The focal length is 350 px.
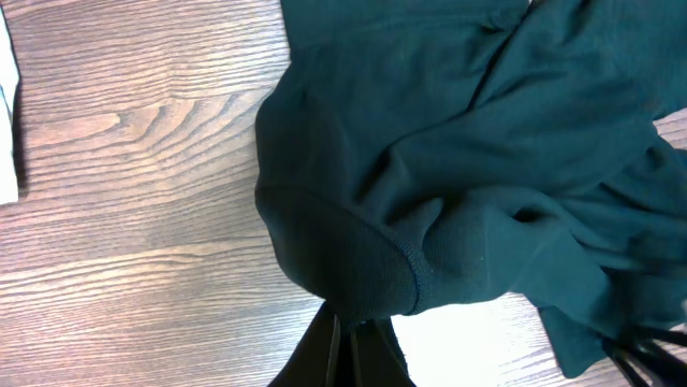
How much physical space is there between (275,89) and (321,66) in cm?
4.3

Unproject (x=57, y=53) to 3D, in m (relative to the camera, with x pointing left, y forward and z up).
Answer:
(0.233, 0.279, 0.114)

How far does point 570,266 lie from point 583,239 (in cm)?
2.9

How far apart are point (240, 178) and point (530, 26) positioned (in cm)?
27.5

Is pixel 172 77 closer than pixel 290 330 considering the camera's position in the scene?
Yes

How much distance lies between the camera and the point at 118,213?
12.01 inches

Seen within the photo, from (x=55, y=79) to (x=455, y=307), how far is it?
1.321 ft

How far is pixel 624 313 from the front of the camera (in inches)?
12.35

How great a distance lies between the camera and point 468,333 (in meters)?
0.34

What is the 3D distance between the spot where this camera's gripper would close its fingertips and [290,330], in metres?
0.26

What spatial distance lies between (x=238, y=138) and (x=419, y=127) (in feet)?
0.51

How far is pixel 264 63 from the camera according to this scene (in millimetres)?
287

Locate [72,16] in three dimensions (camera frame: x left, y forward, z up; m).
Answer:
(0.217, 0.275, 0.142)

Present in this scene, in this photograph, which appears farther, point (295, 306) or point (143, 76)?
point (295, 306)

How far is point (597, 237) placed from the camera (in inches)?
12.55

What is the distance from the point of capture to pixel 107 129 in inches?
11.48

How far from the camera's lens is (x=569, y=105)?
30.1cm

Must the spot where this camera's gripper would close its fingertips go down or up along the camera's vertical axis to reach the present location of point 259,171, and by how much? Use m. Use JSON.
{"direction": "up", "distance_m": 0.054}

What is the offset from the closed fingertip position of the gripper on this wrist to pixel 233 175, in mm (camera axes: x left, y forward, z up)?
(96, 208, 50)

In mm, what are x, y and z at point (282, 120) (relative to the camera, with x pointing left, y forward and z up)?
(52, 290, 61)

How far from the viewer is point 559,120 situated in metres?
0.30

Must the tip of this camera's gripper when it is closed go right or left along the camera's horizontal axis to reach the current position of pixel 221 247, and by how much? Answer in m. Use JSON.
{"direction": "left", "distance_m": 0.110}

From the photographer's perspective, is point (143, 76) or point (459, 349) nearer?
point (143, 76)

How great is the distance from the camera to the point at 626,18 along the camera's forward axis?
0.29 meters

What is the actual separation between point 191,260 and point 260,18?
217 mm
